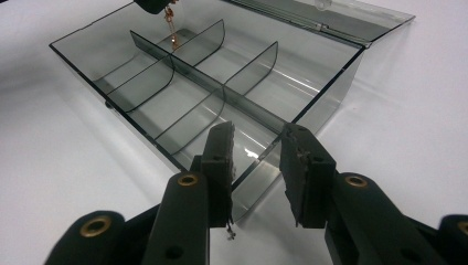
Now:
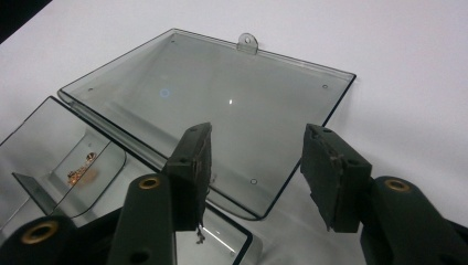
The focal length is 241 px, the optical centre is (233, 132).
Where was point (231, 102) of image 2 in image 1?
hidden
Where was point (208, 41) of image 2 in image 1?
out of view
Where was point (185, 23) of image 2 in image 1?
out of view
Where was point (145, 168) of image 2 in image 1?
[237, 51]
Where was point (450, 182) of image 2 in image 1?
out of view
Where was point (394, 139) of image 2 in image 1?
[442, 56]
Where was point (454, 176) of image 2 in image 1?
out of view
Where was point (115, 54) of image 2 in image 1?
out of view
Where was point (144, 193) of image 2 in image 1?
on the gripper
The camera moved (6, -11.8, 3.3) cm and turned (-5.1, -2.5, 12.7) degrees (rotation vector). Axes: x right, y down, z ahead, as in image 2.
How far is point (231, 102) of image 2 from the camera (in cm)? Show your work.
In image 1: hidden, so can't triangulate
Depth ≈ 18.8 cm
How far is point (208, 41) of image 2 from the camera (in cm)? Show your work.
In image 1: out of view, so can't triangulate
Depth ≈ 23.0 cm
